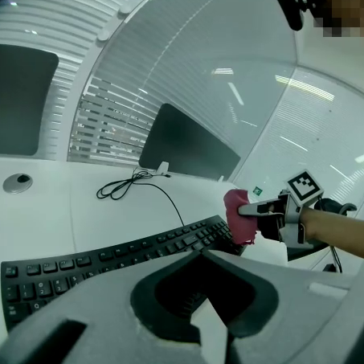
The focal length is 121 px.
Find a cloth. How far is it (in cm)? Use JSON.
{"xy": [235, 214], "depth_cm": 30.0}
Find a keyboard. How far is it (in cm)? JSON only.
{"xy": [120, 258], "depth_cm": 12.7}
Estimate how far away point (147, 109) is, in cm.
33.5
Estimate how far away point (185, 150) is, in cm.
51.2
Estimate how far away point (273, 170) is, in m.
1.018
